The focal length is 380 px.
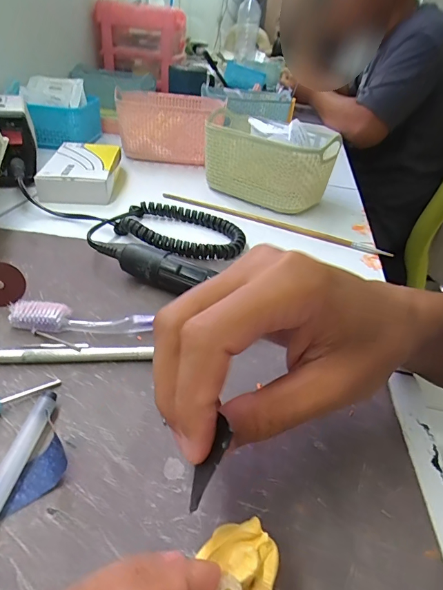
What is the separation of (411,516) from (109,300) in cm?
23.5

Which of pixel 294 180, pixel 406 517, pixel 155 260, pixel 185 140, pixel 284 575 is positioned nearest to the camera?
pixel 284 575

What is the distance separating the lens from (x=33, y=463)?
0.185 m

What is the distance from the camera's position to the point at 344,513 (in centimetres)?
18.1

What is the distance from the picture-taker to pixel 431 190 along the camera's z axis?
105.6 cm

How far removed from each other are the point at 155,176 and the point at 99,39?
48.9cm

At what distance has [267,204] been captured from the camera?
479 millimetres

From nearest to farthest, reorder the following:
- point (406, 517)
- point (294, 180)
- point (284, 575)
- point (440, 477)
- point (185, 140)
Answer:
point (284, 575)
point (406, 517)
point (440, 477)
point (294, 180)
point (185, 140)

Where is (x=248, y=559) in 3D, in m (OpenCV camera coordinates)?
(0.010, 0.093, 0.135)

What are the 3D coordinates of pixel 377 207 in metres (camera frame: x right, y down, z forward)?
(0.424, -0.237, 1.043)

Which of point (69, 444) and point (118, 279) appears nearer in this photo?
point (69, 444)

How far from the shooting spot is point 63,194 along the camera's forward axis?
0.434 meters

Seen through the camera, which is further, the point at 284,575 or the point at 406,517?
the point at 406,517

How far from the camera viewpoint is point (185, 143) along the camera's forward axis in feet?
1.908

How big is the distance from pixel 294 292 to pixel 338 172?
0.768m

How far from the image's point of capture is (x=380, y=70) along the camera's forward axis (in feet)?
2.681

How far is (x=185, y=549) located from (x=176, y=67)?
33.37 inches

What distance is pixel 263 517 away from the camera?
0.174 metres

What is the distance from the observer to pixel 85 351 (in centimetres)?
24.0

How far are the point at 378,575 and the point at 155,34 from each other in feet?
3.097

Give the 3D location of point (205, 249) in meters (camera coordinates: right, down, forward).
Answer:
(-0.014, -0.042, 0.357)

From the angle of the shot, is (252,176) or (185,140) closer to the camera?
(252,176)

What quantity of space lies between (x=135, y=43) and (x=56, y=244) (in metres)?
0.717
